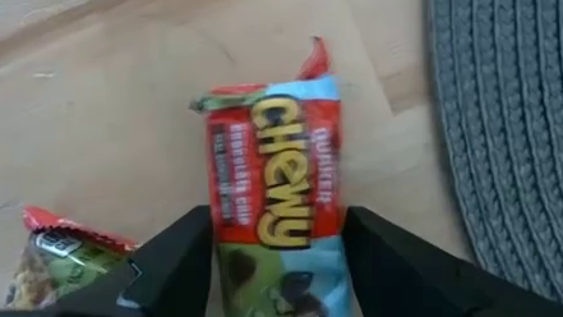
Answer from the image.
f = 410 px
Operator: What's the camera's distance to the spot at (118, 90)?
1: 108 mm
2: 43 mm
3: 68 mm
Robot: 1: 108 mm
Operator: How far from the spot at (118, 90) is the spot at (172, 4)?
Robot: 28 mm
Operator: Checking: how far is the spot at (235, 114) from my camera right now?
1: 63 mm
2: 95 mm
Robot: 2: 95 mm
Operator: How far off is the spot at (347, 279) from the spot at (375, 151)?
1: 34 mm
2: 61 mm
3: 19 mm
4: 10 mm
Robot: 1: 34 mm
